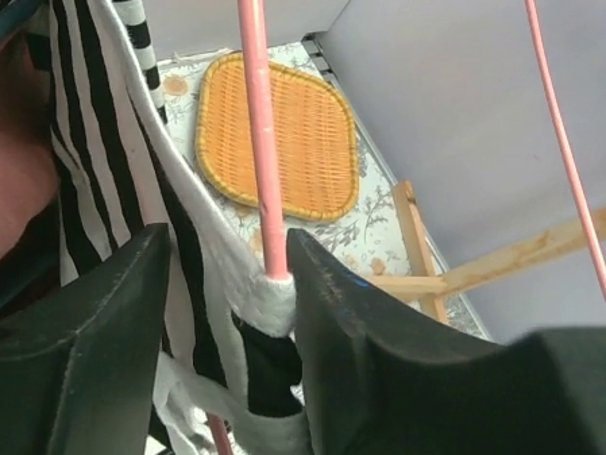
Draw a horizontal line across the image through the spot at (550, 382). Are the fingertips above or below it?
Above.

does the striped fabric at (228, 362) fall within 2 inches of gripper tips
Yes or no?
Yes.

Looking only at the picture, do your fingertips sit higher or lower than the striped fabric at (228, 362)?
Higher.

